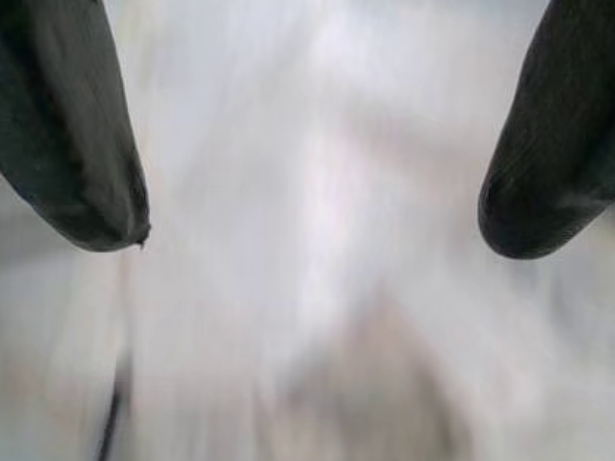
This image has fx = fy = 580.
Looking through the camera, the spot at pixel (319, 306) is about 83.6 cm away.
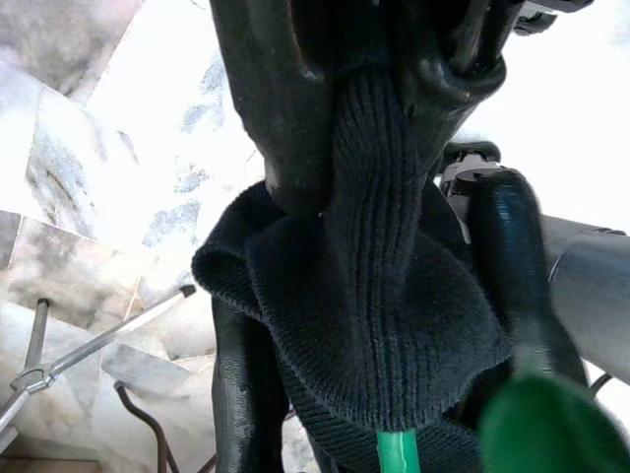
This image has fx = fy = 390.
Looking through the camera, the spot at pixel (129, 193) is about 84.9 cm away.
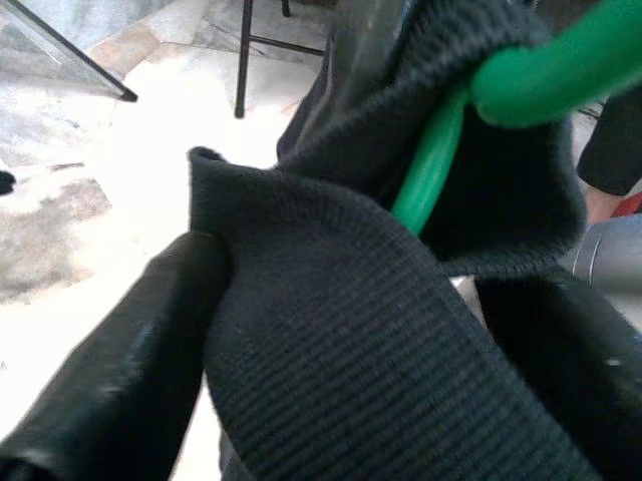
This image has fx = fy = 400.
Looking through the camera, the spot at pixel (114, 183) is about 83.5 cm away.
